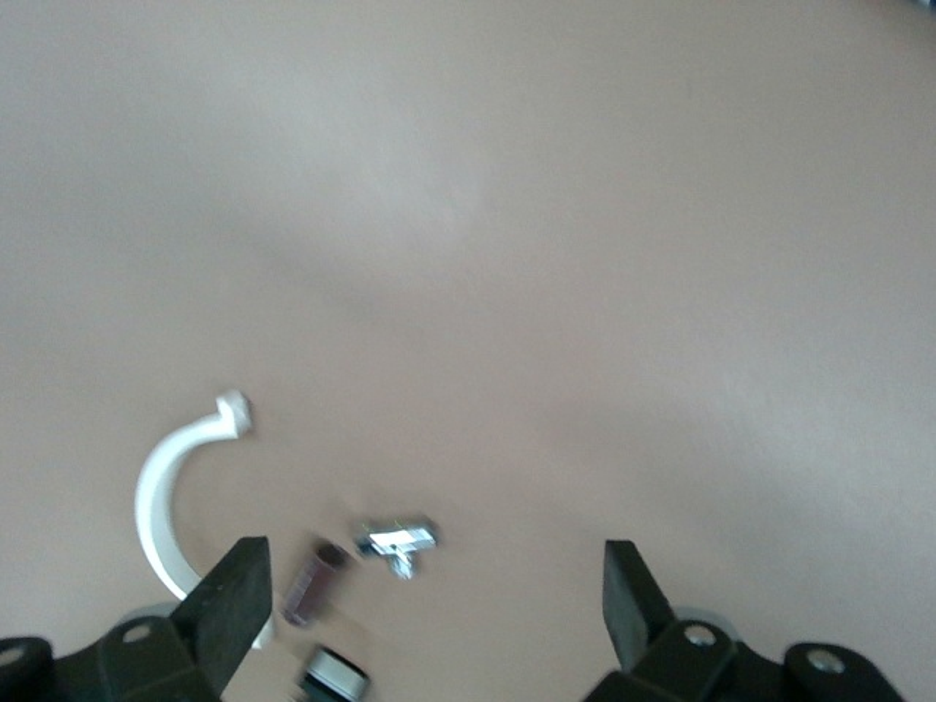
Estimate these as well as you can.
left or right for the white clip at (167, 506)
left

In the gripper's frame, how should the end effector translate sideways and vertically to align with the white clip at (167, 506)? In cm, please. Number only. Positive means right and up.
[-24.4, -8.8]

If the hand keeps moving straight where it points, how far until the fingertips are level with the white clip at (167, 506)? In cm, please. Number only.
29.6

